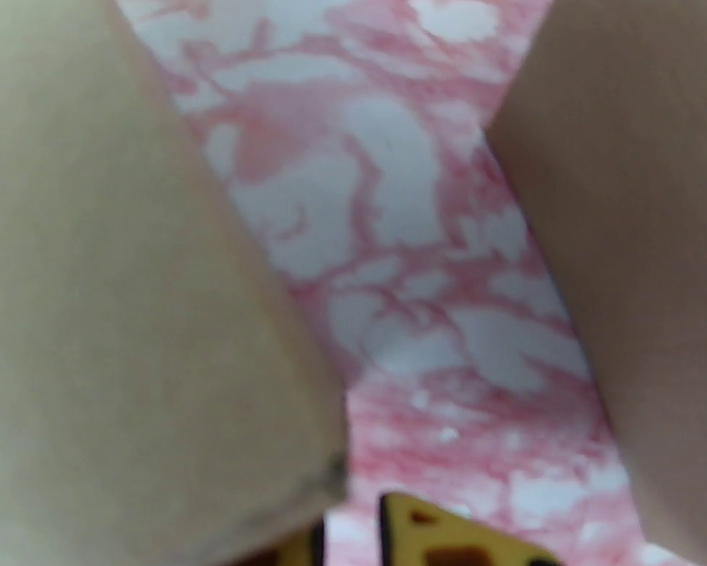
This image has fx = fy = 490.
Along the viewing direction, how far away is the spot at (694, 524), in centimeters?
13.6 cm
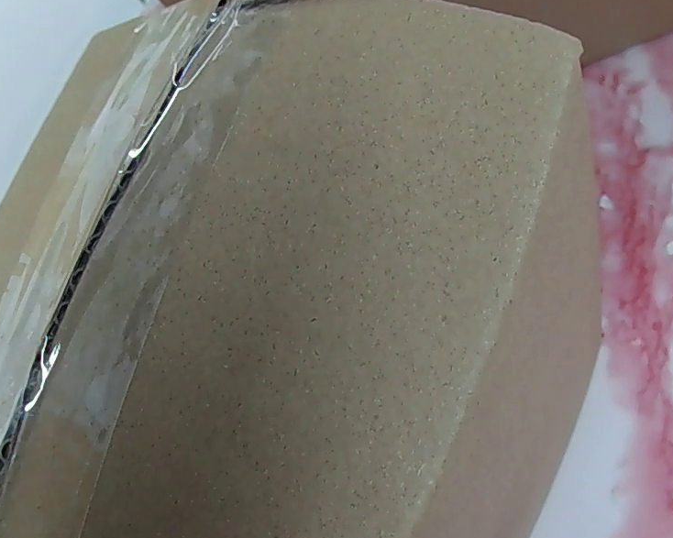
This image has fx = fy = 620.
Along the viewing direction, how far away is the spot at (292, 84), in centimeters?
11.5 cm
